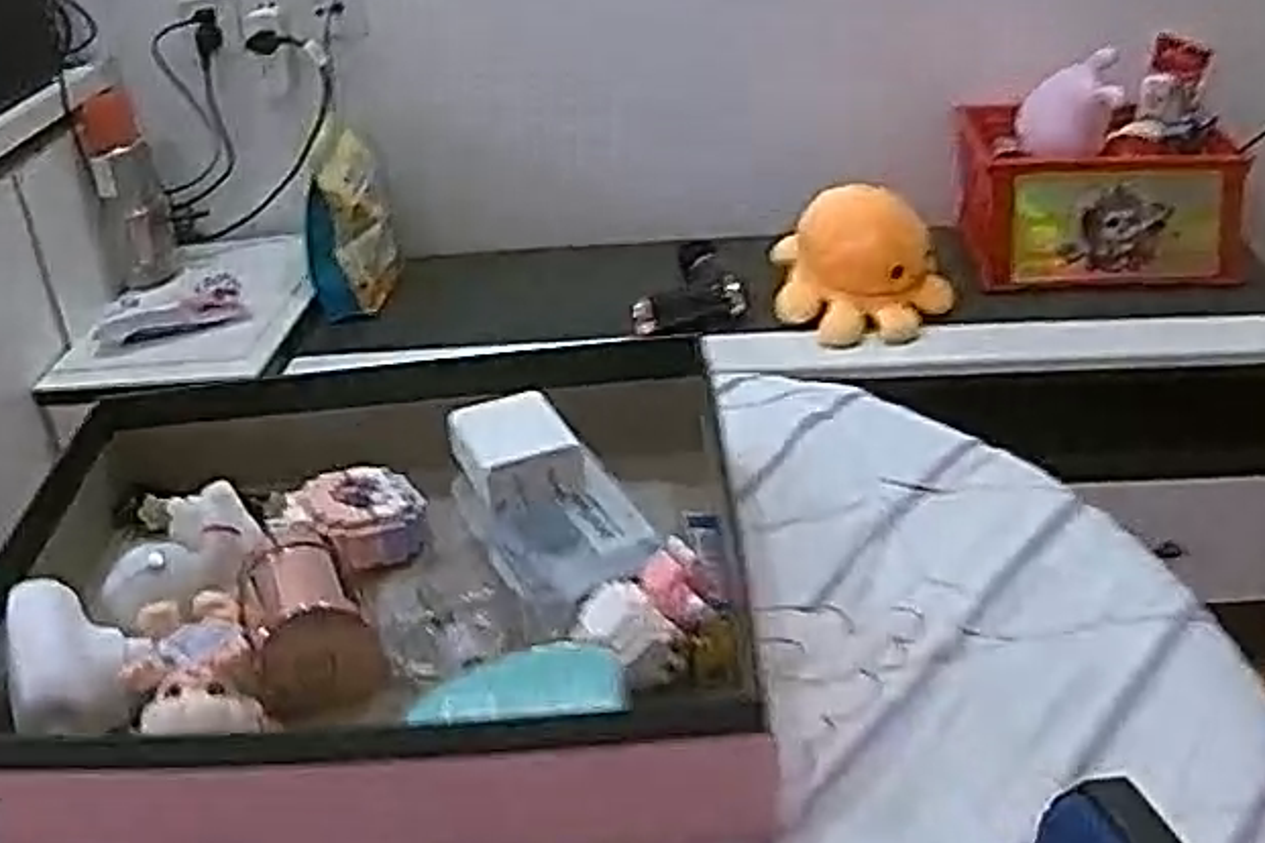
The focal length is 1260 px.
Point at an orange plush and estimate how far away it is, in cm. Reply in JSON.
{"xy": [856, 257], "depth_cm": 127.3}
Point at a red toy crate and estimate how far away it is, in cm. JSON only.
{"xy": [1139, 220], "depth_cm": 127.3}
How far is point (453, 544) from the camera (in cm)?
51.9
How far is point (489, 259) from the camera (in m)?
1.63
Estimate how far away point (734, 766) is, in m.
0.34
